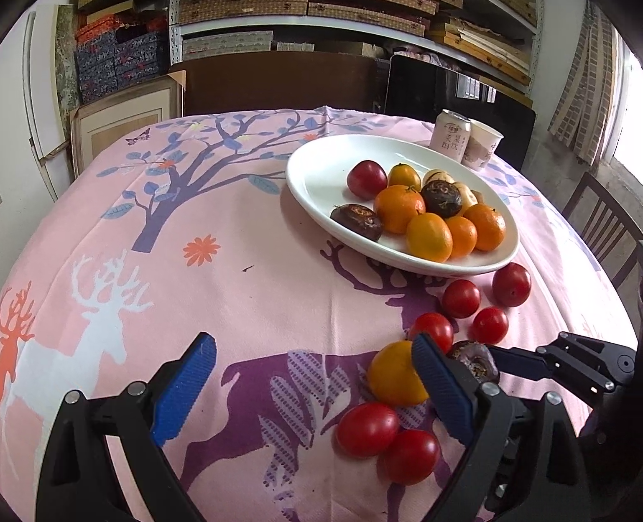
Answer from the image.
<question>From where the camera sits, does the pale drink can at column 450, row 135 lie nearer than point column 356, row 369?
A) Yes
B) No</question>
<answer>B</answer>
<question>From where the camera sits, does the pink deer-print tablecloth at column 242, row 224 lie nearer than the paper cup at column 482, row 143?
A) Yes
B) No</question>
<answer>A</answer>
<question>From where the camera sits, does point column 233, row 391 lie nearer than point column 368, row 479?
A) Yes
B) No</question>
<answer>B</answer>
